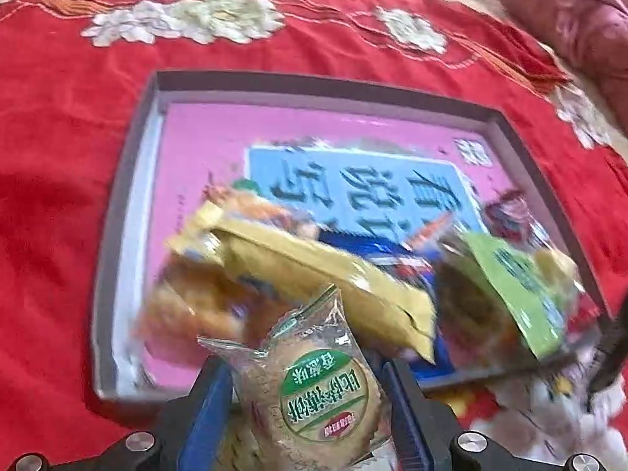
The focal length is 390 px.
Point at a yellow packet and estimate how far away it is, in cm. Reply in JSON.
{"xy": [387, 310], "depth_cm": 15.0}
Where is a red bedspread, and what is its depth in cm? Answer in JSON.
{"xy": [2, 112], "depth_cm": 21.2}
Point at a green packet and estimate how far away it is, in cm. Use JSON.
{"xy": [510, 273], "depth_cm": 19.4}
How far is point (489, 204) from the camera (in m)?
0.26
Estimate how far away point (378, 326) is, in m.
0.15
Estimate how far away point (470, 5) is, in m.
0.59
